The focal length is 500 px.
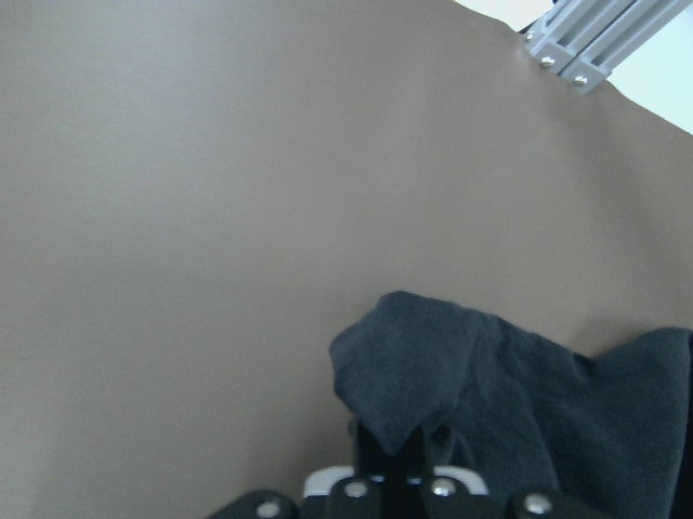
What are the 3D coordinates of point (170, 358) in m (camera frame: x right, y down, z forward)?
(-0.078, 0.043, 0.217)

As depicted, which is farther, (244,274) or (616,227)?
(616,227)

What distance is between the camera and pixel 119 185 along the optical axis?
0.236m

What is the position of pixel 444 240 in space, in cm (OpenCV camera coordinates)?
(5.6, -1.1, 30.0)

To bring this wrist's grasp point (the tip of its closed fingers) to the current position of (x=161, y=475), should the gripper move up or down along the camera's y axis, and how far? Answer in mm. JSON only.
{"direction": "down", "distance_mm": 28}

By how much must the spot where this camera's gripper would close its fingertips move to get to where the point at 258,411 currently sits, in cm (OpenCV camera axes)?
(-5.3, 0.9, 6.2)

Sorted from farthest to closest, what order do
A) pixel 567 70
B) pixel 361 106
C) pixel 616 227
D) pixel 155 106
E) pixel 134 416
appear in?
pixel 567 70, pixel 616 227, pixel 361 106, pixel 155 106, pixel 134 416

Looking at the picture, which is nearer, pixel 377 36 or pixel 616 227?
pixel 377 36

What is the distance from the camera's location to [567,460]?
23.5 centimetres

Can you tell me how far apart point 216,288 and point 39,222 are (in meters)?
0.080

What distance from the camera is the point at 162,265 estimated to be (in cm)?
23.0

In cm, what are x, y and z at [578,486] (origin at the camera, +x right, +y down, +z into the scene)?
(10.5, 10.5, 23.0)

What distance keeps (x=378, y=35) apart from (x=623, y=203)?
0.728 feet

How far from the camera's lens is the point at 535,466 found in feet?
0.741

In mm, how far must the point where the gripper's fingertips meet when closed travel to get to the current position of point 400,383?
19

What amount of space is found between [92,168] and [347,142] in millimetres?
138

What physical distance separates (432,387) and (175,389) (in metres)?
0.109

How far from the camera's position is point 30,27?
24.7 cm

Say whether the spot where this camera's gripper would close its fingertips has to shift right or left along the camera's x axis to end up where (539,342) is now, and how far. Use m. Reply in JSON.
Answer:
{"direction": "right", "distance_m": 0.090}

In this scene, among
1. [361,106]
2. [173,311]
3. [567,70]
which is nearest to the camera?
[173,311]

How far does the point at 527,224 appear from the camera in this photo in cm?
33.2

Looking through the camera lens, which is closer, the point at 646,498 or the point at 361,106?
the point at 646,498

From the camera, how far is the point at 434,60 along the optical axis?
35.7 cm

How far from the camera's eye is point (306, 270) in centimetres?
25.7

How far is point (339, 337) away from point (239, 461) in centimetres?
6.8

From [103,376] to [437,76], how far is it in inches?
11.10

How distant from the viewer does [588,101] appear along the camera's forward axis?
41.1 centimetres
